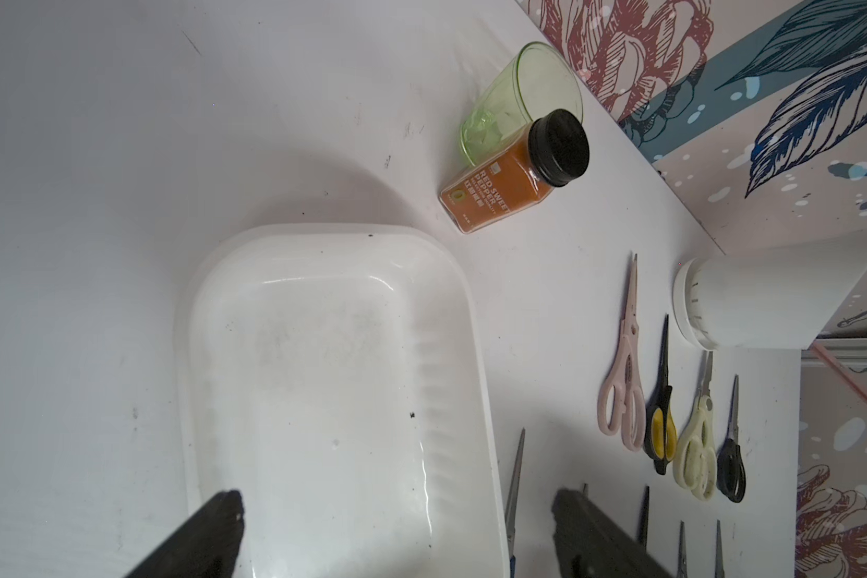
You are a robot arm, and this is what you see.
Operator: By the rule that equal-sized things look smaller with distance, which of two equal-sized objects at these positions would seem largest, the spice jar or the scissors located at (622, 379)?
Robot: the spice jar
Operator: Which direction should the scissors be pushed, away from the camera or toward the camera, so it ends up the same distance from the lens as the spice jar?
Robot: toward the camera
